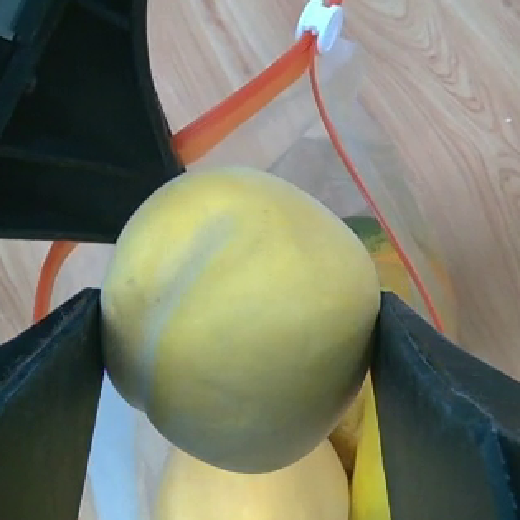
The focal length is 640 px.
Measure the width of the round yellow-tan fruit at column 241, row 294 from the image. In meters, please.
0.058 m
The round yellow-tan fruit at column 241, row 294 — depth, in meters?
0.122 m
